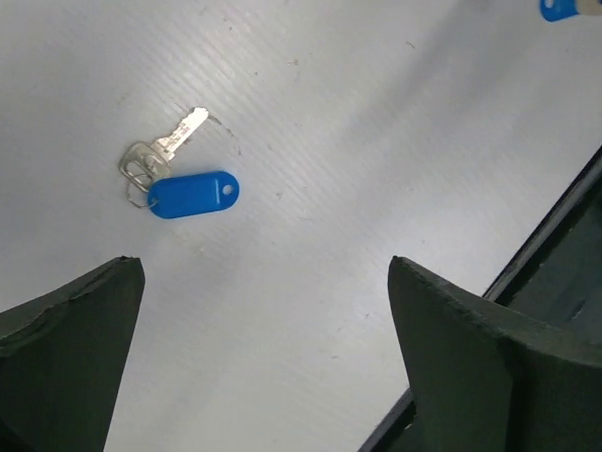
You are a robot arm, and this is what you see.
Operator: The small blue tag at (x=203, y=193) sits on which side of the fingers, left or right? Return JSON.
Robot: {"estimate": "left"}
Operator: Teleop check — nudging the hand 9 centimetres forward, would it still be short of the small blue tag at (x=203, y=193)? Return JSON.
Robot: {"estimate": false}
